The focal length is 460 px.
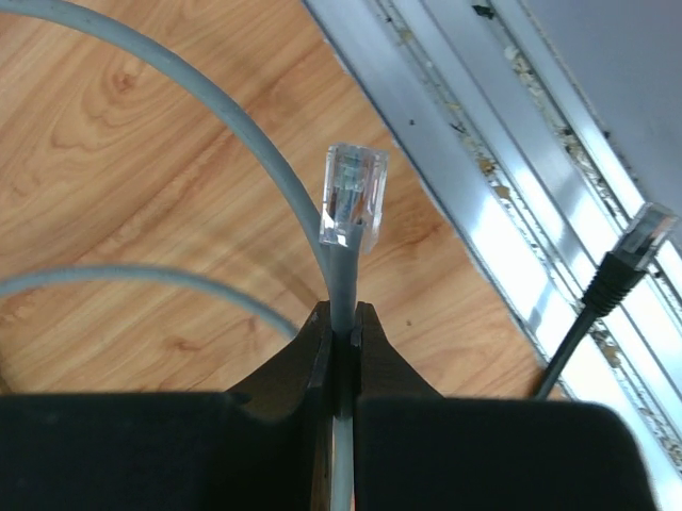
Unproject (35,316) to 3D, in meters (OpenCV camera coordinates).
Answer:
(-0.157, 0.032, 0.243)

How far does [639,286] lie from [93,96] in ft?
0.874

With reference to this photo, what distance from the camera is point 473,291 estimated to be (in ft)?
0.624

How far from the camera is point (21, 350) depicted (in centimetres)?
25.0

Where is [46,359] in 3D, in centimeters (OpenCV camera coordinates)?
(-15.4, 5.4, 24.8)

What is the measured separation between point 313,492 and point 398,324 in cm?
13.1

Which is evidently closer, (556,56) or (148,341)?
(556,56)

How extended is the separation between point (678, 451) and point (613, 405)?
1.56 inches

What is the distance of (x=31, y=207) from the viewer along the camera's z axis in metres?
0.231

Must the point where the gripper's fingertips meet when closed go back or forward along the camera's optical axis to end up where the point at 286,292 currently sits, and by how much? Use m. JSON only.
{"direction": "forward", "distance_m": 0.060}

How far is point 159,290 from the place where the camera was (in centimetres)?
22.4

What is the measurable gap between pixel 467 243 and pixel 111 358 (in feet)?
0.607

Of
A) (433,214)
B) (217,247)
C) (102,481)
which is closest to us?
(102,481)

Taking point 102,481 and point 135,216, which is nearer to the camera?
point 102,481

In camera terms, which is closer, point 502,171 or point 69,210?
point 502,171

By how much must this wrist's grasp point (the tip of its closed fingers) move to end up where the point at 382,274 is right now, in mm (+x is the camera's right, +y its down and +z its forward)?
(15, -11, 48)

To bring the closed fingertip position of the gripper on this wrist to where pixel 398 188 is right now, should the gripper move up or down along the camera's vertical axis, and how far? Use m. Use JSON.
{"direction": "up", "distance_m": 0.046}

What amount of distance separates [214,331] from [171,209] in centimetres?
6.1

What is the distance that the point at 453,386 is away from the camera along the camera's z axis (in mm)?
201

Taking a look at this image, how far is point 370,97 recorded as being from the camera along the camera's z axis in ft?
0.611

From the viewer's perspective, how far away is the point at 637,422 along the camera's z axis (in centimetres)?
20.1

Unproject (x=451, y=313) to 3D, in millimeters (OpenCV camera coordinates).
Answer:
(48, 25, 194)

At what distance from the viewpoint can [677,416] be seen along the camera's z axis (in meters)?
0.202

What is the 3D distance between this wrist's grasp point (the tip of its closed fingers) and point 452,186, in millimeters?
76

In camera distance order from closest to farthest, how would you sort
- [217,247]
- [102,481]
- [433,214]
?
[102,481] < [433,214] < [217,247]

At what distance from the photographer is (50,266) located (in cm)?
23.5

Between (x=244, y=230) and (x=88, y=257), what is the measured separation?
0.273 ft
